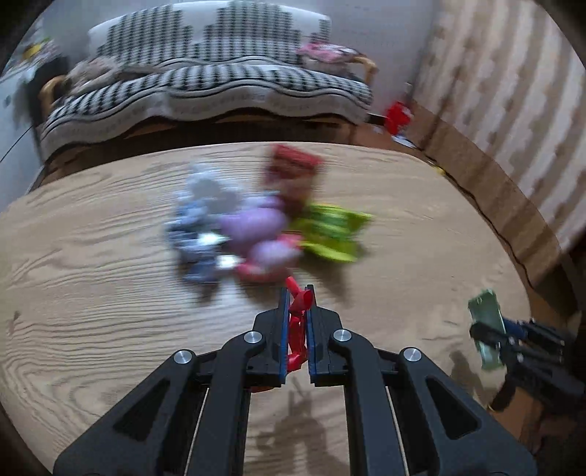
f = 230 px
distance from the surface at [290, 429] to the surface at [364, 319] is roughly 126 mm
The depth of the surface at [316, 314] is 92 mm.
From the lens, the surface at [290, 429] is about 127 mm away.
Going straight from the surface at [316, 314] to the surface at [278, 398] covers 110 mm.
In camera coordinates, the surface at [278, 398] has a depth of 144 mm.
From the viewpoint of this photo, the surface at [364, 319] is 204 mm away.
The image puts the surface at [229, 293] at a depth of 197 mm.
